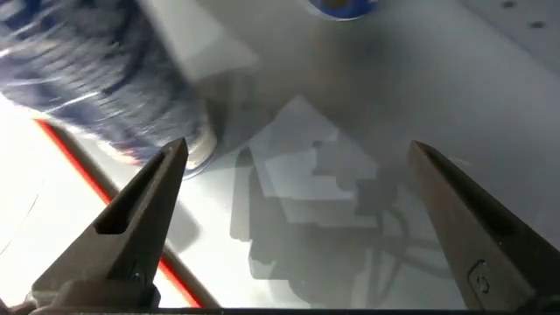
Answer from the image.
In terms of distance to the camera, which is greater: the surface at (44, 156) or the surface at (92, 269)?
surface at (44, 156)
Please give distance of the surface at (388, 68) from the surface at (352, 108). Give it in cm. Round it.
5
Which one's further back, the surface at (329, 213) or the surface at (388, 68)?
surface at (388, 68)
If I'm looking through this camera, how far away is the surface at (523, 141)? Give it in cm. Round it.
23
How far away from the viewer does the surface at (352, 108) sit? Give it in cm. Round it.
23
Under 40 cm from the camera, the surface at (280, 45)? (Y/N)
Y
